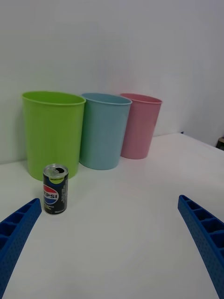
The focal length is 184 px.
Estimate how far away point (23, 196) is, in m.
0.449
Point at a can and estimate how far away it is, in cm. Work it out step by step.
Pixel: (55, 189)
Opposite edges: (55, 164), (55, 214)
Apparent span = 214 - 164 = 50 px
Real span ≈ 11.1 cm
Distance from the camera = focal length × real span / apparent span = 184 × 11.1 / 50 = 40.8 cm
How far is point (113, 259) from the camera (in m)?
0.327
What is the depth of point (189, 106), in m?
1.012
